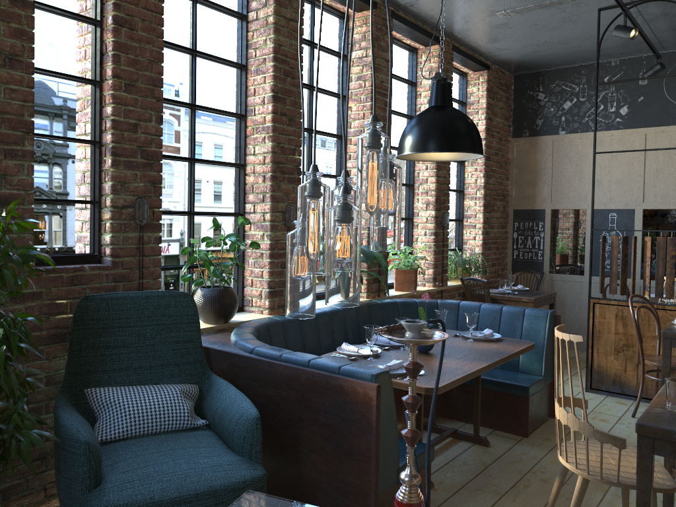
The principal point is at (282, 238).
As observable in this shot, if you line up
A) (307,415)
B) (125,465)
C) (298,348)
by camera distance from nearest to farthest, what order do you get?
(125,465), (307,415), (298,348)

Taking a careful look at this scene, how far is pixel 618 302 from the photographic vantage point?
4.93 m

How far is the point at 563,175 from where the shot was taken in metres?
6.84

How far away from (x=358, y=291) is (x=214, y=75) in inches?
114

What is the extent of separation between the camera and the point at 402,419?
4.14 m

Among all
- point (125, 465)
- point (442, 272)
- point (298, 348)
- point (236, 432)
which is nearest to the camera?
point (125, 465)

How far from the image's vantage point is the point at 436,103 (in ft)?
11.5

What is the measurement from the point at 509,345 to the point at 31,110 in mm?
3162

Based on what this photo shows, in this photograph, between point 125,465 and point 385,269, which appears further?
point 385,269

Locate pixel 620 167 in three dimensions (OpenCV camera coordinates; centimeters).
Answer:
(375, -79, 646)

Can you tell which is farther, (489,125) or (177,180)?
(489,125)

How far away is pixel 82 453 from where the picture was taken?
206cm

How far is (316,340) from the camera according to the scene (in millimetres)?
3964

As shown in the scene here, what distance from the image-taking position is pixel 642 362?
14.5 feet

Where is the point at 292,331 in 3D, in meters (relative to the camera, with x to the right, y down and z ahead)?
(0.06, 0.61, 3.80)

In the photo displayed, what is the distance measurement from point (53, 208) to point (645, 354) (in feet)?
15.4

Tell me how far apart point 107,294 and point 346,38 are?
10.5 feet

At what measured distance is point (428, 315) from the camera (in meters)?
4.73

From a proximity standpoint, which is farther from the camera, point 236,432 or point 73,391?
point 73,391

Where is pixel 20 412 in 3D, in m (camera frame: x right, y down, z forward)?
(-0.99, 0.66, 2.20)

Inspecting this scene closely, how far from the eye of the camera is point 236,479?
2169 millimetres

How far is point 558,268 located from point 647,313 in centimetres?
213

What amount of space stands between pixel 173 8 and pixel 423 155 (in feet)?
6.01
